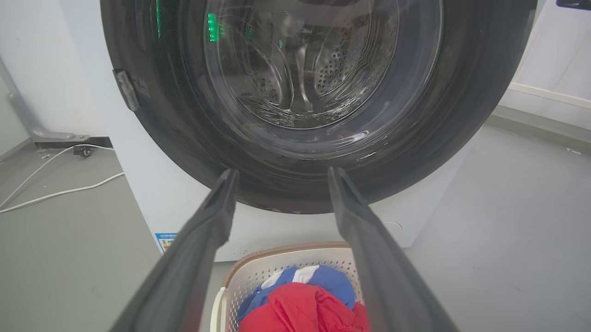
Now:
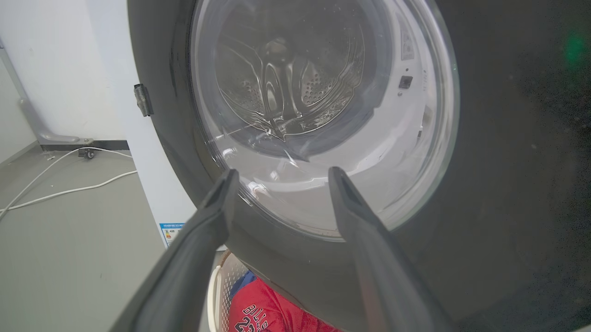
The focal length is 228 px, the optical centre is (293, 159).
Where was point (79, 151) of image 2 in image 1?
[74, 149]
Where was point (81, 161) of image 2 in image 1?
[76, 159]
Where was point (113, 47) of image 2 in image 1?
[83, 20]
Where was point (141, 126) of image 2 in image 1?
[125, 121]
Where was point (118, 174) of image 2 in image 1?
[115, 173]
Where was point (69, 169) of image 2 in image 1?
[64, 168]
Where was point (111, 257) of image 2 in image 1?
[105, 268]
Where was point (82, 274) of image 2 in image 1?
[74, 287]
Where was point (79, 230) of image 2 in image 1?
[71, 236]
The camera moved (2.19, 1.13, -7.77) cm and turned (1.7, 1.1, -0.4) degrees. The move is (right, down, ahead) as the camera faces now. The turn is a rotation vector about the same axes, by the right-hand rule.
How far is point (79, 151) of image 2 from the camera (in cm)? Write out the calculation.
In image 1: (74, 149)
Lens distortion: too large to triangulate
Depth by eye ≈ 96.0 cm
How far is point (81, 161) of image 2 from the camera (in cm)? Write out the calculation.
In image 1: (76, 159)
Lens distortion: too large to triangulate
Depth by eye ≈ 94.5 cm
